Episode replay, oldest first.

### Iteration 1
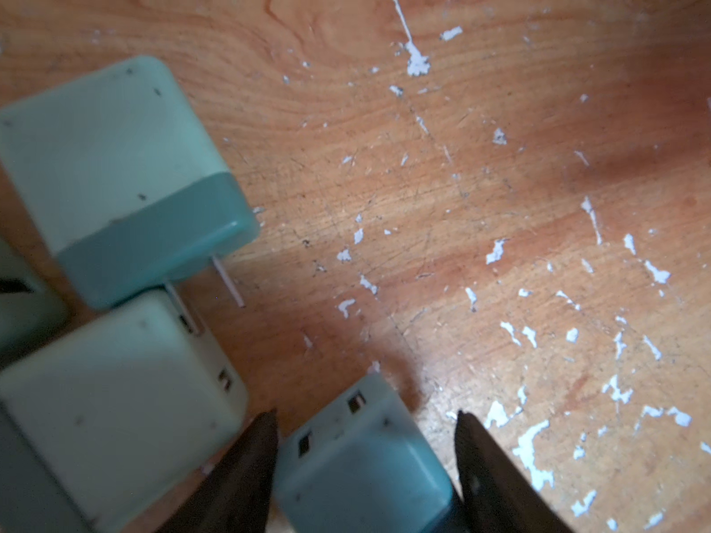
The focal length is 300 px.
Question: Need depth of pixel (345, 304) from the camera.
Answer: approx. 10.4 cm

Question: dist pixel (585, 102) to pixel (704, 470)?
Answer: approx. 17.5 cm

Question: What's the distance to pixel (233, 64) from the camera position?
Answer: approx. 9.7 cm

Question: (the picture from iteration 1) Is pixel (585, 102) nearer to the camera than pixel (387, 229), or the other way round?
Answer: pixel (387, 229)


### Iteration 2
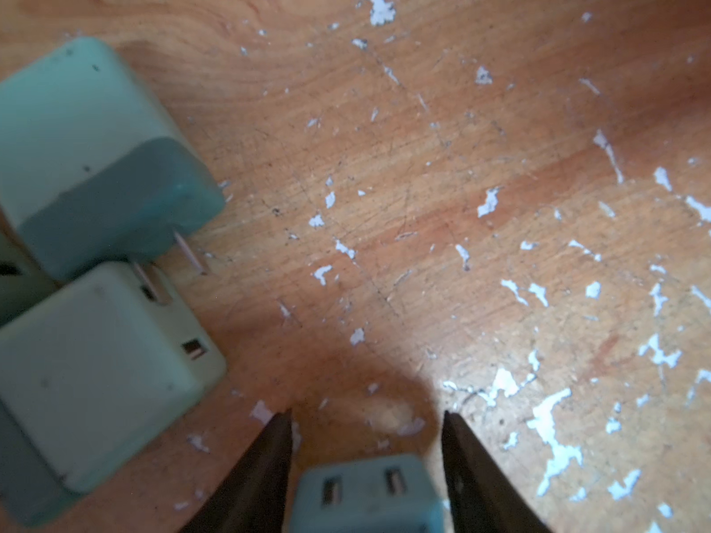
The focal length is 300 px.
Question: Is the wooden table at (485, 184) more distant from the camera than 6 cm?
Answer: yes

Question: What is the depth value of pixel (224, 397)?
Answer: approx. 9.6 cm

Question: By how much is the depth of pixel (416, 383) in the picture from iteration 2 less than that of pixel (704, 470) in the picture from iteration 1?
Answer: 4.2 cm

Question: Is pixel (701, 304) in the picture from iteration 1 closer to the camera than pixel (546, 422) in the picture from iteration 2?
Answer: no

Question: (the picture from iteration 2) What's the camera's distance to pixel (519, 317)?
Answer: approx. 10.5 cm

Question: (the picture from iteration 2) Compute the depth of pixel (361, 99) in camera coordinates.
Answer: approx. 10.2 cm

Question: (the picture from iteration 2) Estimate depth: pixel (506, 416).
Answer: approx. 10.4 cm

